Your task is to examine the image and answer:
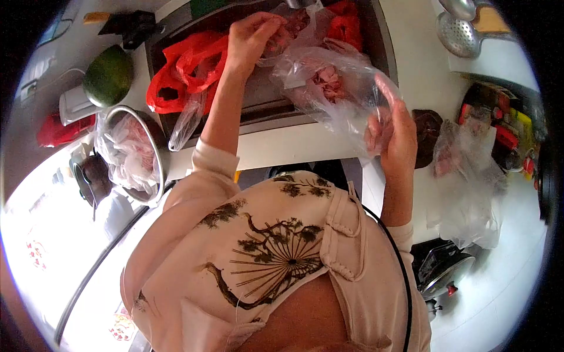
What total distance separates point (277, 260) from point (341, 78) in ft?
1.485

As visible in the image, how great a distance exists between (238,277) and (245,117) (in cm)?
55.0

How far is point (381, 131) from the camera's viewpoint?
22.0 cm

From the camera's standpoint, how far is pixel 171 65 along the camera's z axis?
0.323 meters

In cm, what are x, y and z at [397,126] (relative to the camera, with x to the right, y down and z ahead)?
(15.5, -6.9, 18.9)

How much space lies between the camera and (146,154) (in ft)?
1.467

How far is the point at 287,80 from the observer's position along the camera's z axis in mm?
313

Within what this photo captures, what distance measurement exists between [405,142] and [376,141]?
0.047 meters

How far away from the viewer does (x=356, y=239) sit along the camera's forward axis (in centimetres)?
21.5

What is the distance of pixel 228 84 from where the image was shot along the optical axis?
9.52 inches

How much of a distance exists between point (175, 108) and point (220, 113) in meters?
0.188

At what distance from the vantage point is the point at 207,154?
291 mm

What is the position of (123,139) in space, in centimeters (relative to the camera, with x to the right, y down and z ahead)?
(-49.6, -13.0, 40.6)

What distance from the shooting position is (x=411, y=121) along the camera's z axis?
0.187 metres

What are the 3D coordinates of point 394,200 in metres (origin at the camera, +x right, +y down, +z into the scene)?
(0.185, 0.034, 0.242)

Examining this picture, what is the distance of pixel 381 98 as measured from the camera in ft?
0.695
